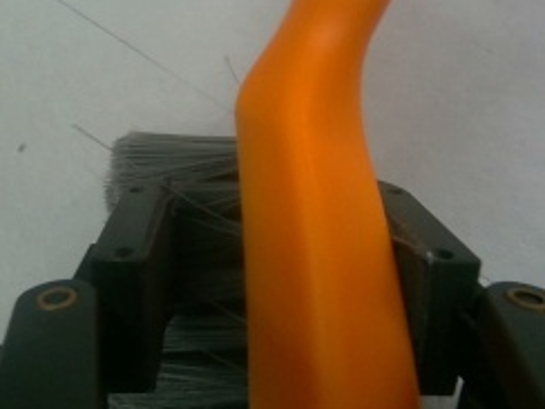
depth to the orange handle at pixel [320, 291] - 7.3 centimetres
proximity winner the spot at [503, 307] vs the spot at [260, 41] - the spot at [503, 307]
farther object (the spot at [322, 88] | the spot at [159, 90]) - the spot at [159, 90]
